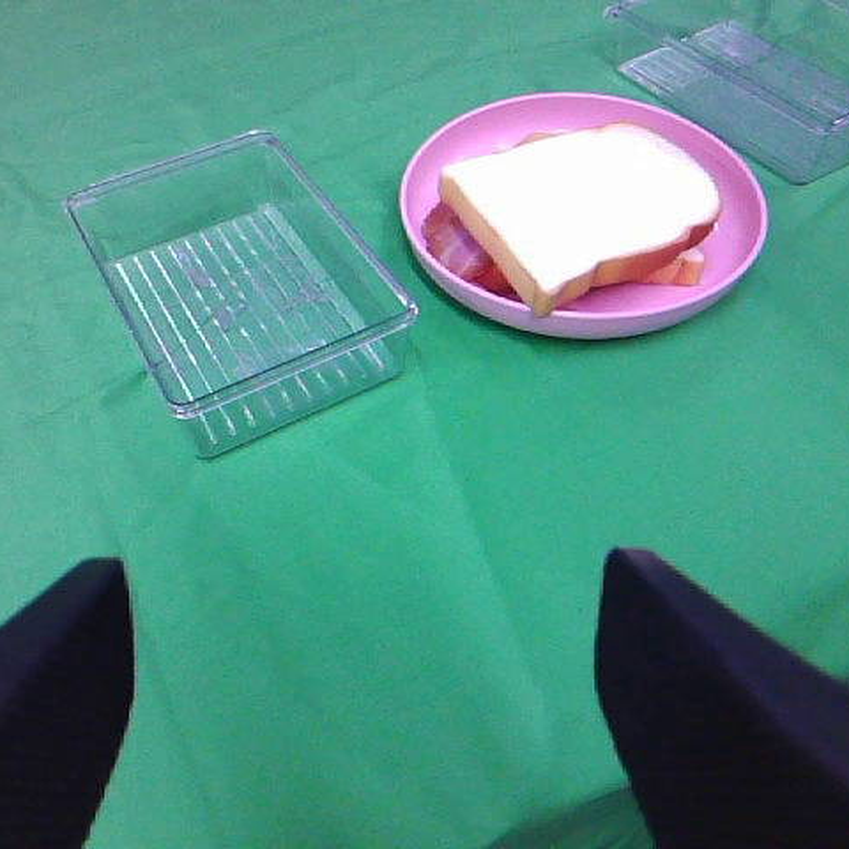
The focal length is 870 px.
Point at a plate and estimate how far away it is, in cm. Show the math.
Location: (630, 308)
Opposite edges: (402, 215), (766, 215)
Size in pixels = 766 - 402 = 364 px
True size ≈ 20.7 cm
Depth = focal length · true size / size in pixels = 870 · 20.7 / 364 = 49.5 cm
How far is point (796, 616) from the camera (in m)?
0.38
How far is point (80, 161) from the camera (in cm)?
61.5
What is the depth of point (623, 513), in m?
0.41
